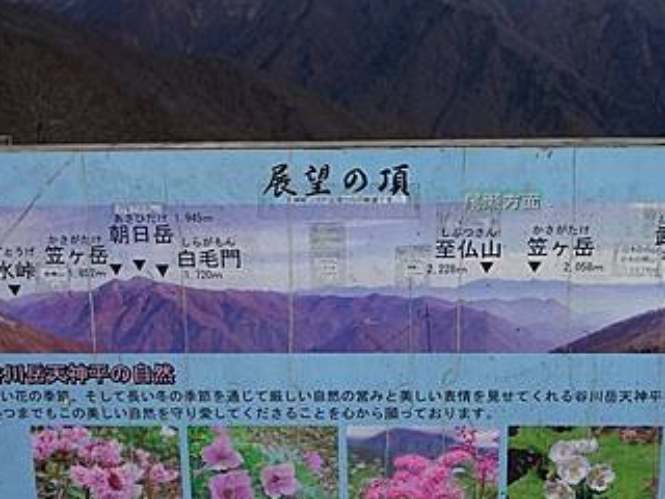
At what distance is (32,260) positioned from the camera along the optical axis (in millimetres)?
2684

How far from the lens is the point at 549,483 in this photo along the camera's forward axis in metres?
2.79

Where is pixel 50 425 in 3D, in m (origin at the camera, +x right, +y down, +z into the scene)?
(-0.92, 0.57, 2.83)

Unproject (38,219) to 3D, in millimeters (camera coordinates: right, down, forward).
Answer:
(-919, -96, 2656)

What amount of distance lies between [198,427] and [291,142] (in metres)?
0.98

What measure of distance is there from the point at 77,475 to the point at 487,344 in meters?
1.42

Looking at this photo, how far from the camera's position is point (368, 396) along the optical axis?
9.00ft

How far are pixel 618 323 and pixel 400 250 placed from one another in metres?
0.72

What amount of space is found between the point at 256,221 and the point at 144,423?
0.76m

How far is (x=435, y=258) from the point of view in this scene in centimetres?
262

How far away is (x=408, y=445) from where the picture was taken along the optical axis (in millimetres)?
2787

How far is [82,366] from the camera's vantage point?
2.75 meters

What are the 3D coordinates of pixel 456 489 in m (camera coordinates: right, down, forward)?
(0.41, 0.78, 2.82)

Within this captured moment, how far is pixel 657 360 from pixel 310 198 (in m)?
1.20

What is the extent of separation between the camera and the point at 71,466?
2868 mm

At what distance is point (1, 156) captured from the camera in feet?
8.58

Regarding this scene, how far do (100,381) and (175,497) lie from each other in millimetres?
469

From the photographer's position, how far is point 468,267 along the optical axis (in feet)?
8.60
